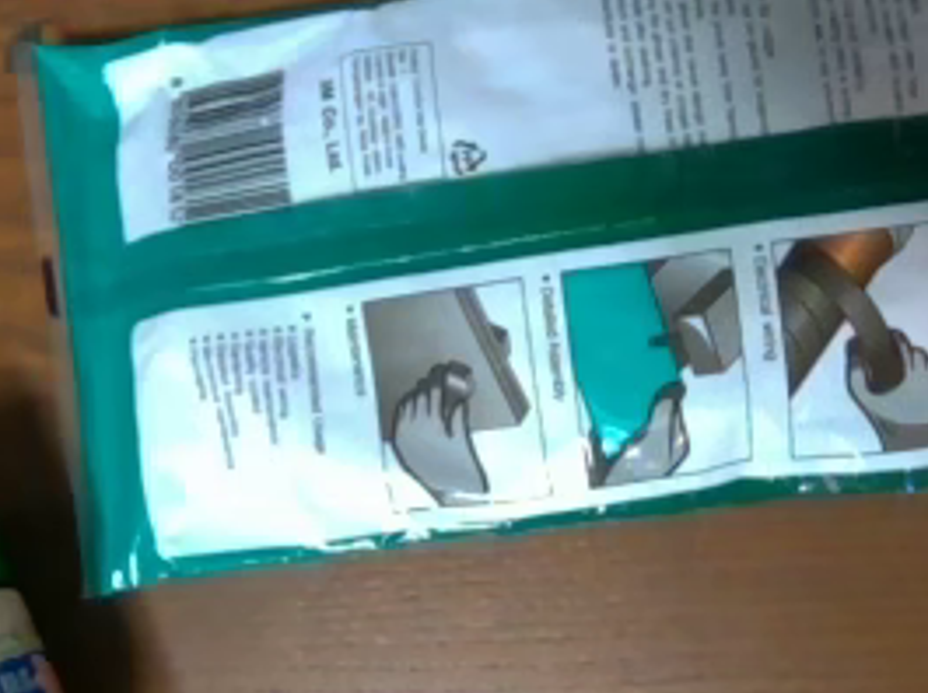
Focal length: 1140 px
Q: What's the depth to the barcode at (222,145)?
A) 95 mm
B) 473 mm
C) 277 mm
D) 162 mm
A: C
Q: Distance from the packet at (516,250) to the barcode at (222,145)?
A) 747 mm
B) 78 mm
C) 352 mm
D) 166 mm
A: B
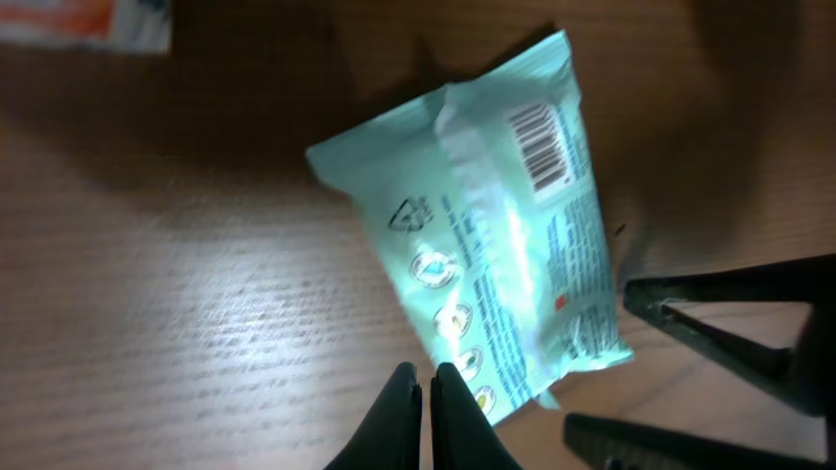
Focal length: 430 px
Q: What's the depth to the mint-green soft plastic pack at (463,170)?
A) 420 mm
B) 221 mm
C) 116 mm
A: C
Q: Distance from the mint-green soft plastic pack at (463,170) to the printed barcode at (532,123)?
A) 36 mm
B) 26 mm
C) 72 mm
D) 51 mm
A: B
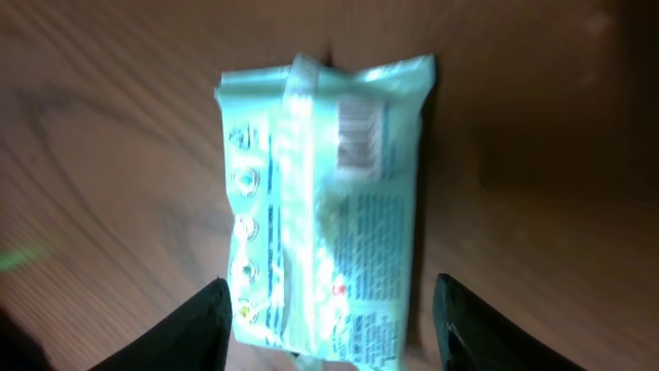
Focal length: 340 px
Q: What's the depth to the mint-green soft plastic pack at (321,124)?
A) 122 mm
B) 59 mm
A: A
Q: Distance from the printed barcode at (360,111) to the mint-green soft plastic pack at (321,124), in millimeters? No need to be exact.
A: 15 mm.
